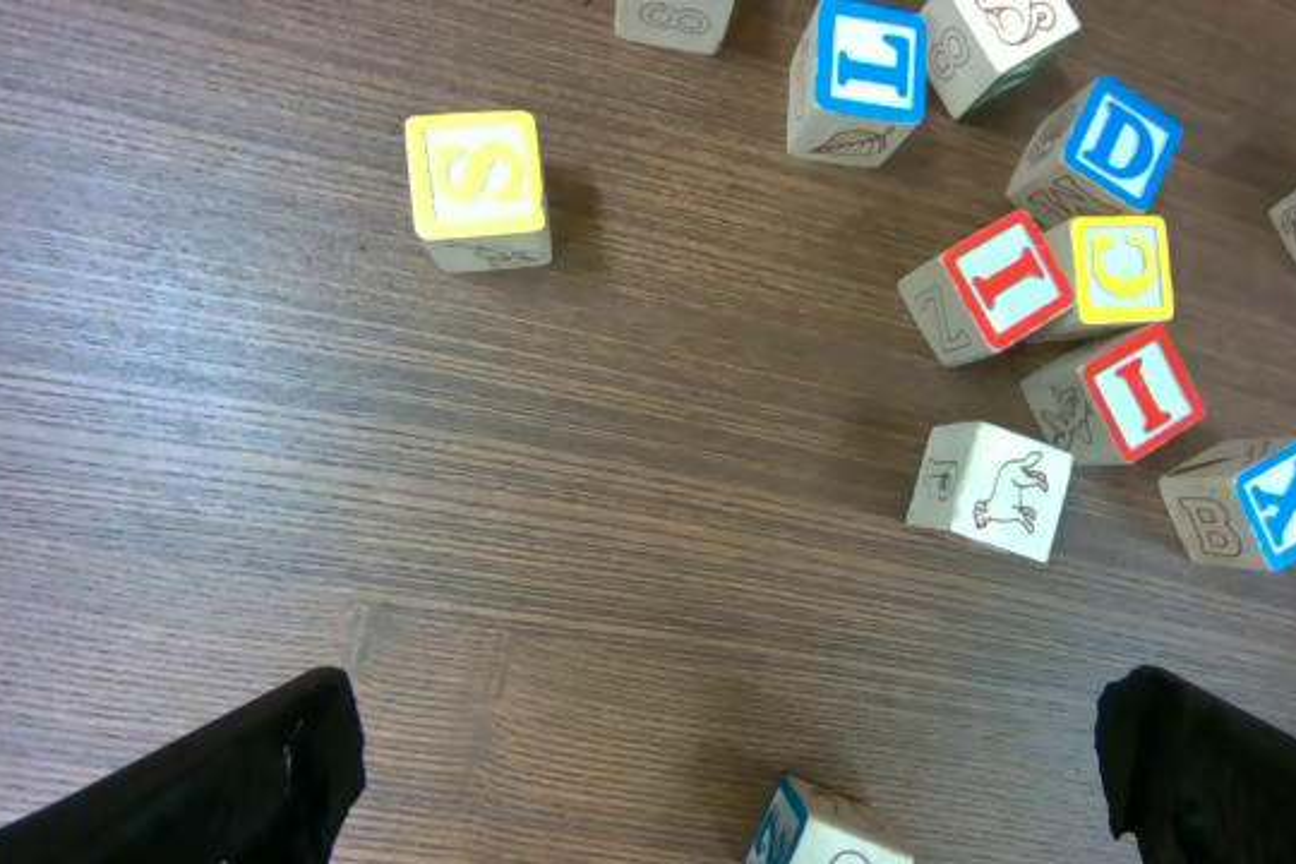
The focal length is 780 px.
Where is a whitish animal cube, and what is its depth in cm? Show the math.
Position in the image: (990, 490)
Edges: (920, 466), (1064, 506)
Size in pixels = √((1064 - 920)² + (506 - 466)²) = 149 px
Real size ≈ 3.9 cm
Depth = focal length × real size / size in pixels = 780 × 3.9 / 149 = 20.4 cm
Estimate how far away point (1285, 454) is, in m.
0.216
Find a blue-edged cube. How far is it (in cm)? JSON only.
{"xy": [812, 826], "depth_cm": 18.5}
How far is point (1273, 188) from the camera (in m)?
0.257
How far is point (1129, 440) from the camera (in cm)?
20.7
